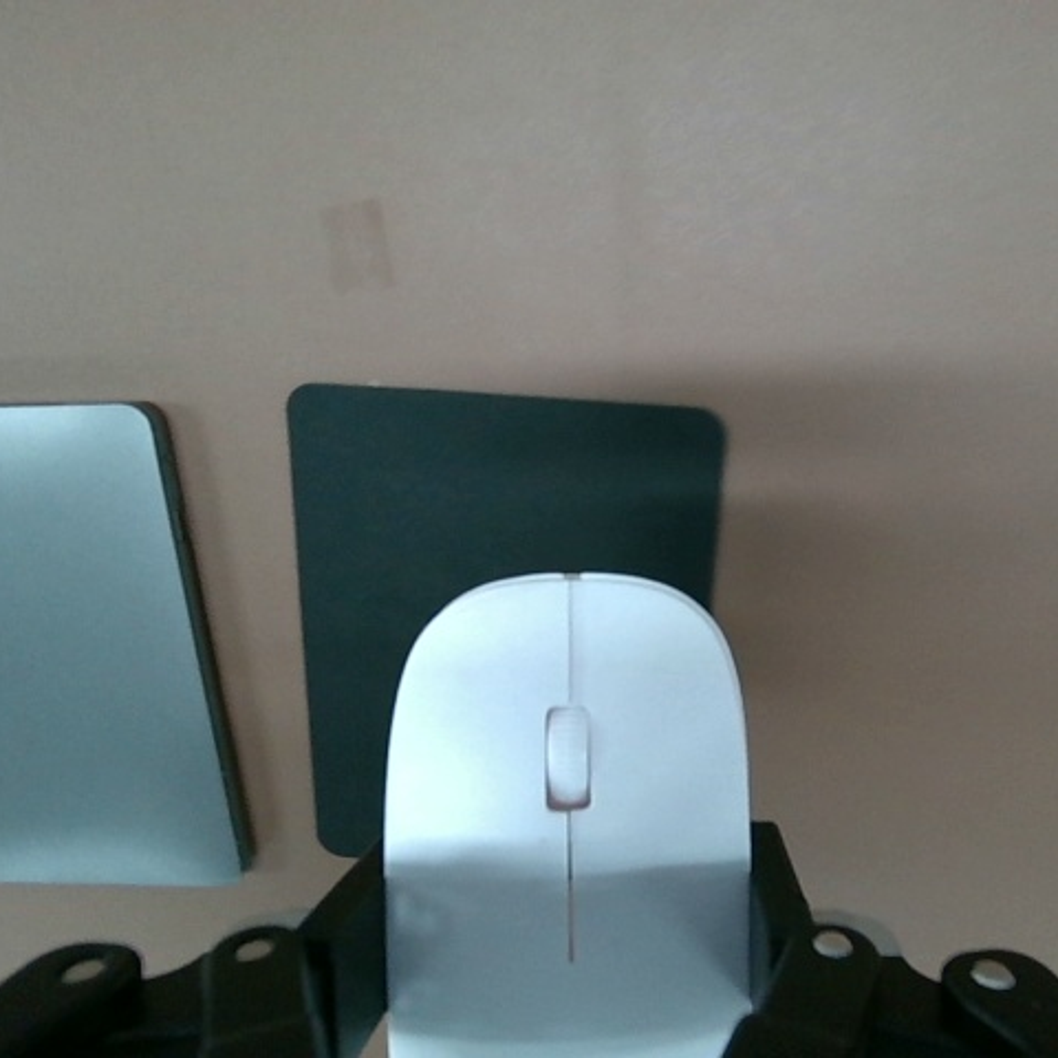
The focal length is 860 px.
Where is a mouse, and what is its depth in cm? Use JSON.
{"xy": [565, 849], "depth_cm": 13.6}
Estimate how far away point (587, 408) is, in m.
0.308
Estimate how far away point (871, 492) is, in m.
0.311
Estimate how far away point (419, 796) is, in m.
0.137
